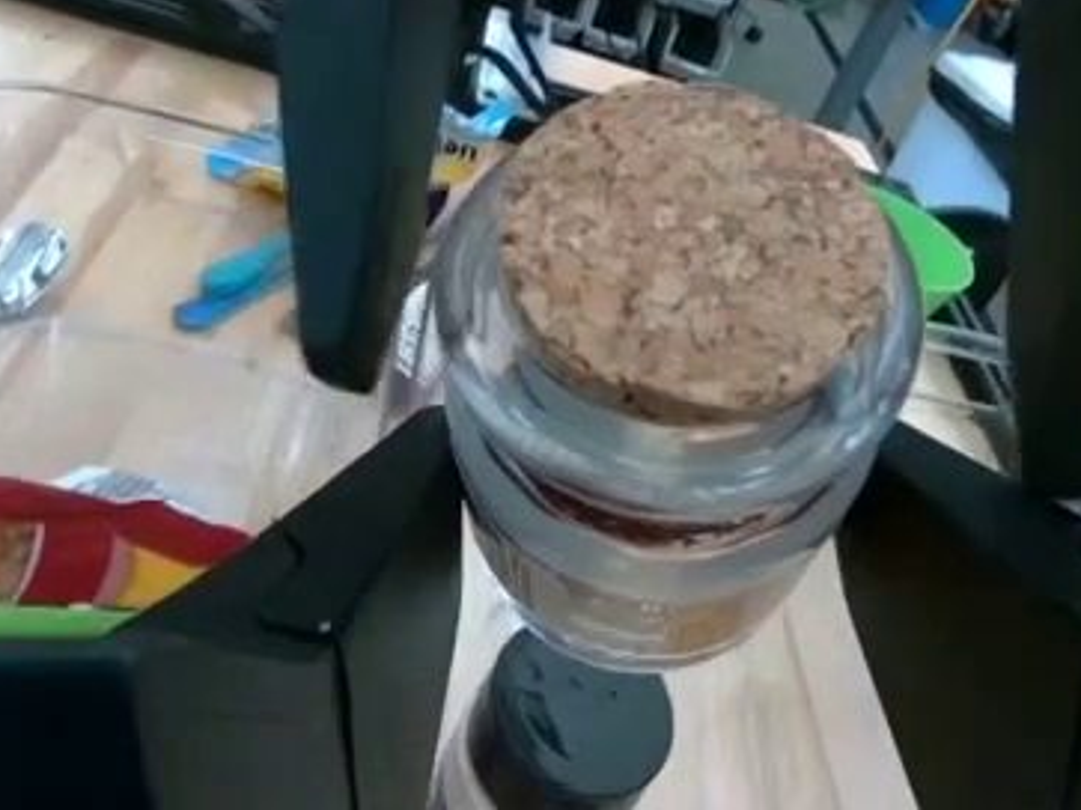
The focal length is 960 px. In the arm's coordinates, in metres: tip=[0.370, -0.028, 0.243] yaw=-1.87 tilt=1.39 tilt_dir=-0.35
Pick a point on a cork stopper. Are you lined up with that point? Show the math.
Cork stopper: pixel (695, 227)
Going straight down, the gripper lands: below the picture
Offset right in the picture ≈ -0.011 m
Offset up in the picture ≈ -0.017 m (measured parallel to the ground, though from here the point appears above the landing spot)
Picture right, in the arm's axes = (cos(yaw), sin(yaw)) = (cos(-1.87), sin(-1.87)) = (-0.295, -0.956)
Picture up, in the arm's axes = (-sin(yaw), cos(yaw)) = (0.956, -0.295)
Move = offset right * picture right + offset up * picture up = -0.011 * (-0.295, -0.956) + (-0.017) * (0.956, -0.295) = (-0.013, 0.016) m
Goal = tip + move = (0.370, -0.028) + (-0.013, 0.016) = (0.357, -0.012) m
Distance to move = sqrt((-0.013)^2 + 0.016^2) = 0.021 m
Lined up (within 0.02 m)? 0.021 >= 0.02, so no
